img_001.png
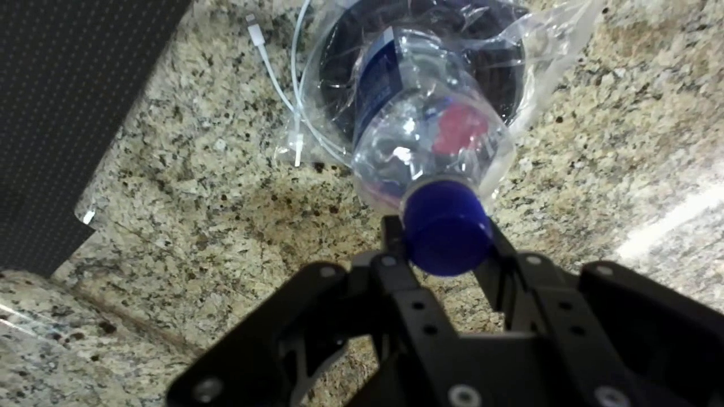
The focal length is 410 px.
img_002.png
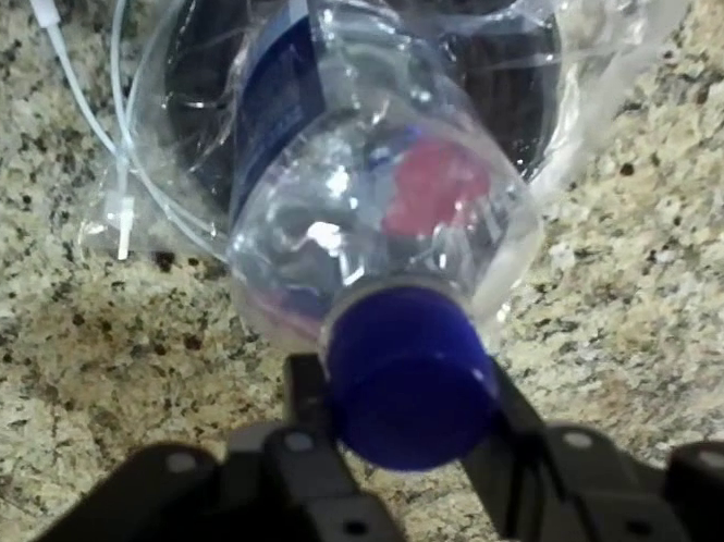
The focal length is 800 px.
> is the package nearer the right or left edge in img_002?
right
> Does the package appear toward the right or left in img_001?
right
